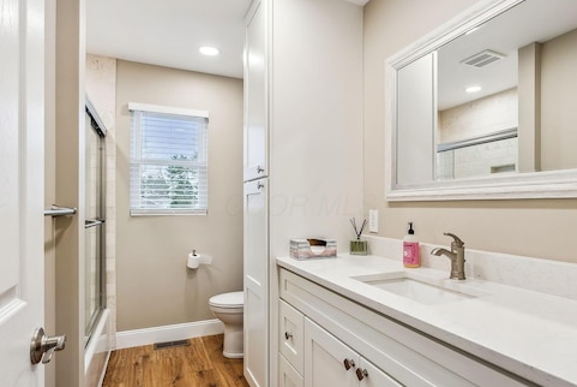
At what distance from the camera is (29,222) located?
645 mm

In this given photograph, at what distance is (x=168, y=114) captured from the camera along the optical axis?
10.00 feet

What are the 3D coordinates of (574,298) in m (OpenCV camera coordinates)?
(0.87, 0.32, 0.96)

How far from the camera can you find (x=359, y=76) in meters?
2.06

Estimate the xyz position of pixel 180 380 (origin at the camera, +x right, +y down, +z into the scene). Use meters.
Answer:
(-0.73, 1.27, 2.23)

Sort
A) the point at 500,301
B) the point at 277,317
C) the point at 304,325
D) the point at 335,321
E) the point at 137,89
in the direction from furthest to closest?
the point at 137,89 > the point at 277,317 > the point at 304,325 > the point at 335,321 > the point at 500,301

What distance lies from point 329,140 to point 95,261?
187cm

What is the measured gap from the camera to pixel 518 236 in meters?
1.15

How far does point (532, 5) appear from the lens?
117 centimetres

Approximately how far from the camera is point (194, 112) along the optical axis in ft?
10.2

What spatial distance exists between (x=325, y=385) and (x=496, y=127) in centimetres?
121

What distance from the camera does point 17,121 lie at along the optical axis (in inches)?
23.6

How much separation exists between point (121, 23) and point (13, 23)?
208 cm

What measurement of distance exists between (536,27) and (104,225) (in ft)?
9.80

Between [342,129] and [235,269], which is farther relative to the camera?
[235,269]

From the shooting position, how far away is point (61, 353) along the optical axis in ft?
4.23

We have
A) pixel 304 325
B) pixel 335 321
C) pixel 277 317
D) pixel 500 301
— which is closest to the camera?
pixel 500 301

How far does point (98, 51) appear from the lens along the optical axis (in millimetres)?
2772

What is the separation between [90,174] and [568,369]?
2.43 metres

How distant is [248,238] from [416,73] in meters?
1.36

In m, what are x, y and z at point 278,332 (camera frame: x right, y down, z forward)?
(-0.05, 0.76, 1.78)

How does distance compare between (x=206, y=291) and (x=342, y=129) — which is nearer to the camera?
(x=342, y=129)

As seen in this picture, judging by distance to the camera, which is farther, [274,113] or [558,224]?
[274,113]
